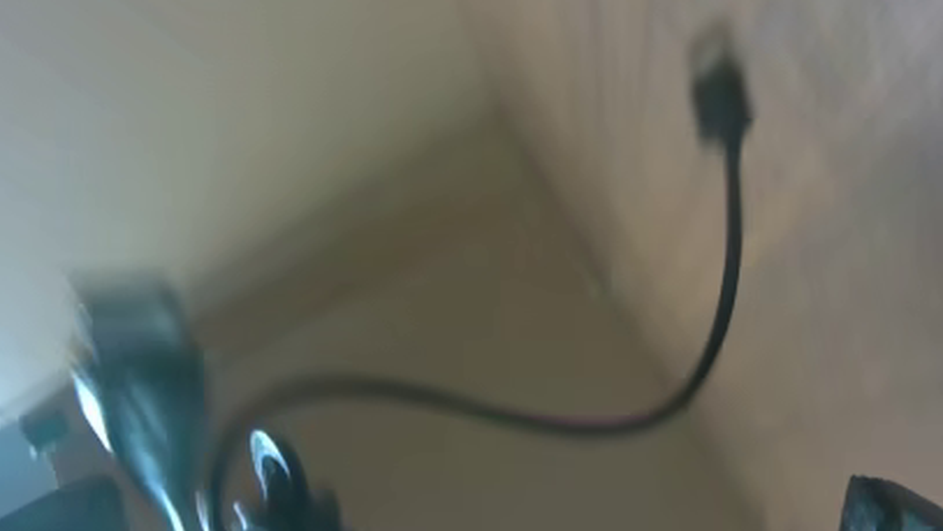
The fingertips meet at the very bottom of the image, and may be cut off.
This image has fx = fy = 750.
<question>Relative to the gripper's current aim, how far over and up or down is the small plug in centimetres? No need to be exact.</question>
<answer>right: 9, up: 0</answer>
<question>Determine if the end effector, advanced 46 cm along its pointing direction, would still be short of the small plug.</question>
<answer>no</answer>
